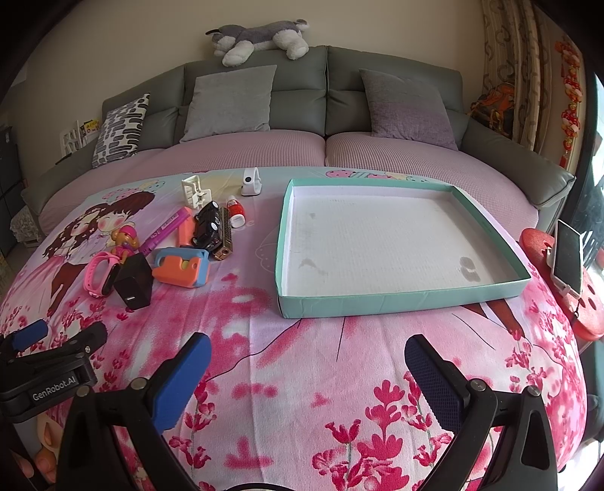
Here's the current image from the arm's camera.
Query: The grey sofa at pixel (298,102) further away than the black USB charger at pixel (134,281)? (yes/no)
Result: Yes.
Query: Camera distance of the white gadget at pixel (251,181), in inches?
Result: Around 13.6 inches.
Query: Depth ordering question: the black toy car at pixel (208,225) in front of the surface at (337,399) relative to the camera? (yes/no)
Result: No.
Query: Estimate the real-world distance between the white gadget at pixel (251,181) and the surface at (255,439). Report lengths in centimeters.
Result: Around 34.2 centimeters.
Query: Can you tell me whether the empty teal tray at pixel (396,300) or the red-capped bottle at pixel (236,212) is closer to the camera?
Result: The empty teal tray.
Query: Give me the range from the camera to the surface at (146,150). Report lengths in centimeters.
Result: Around 91.1 centimeters.
